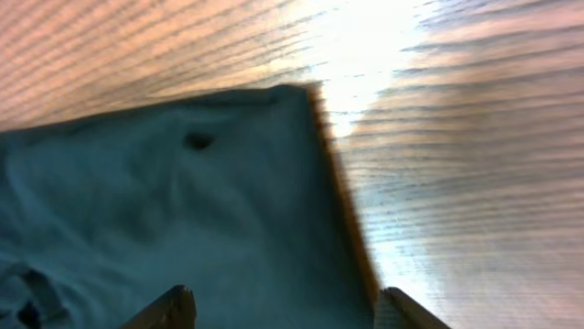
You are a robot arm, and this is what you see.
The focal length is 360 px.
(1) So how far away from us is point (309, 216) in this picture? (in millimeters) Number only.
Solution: 175
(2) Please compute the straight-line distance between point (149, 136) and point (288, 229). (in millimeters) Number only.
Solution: 92
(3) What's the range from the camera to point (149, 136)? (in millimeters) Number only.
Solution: 194
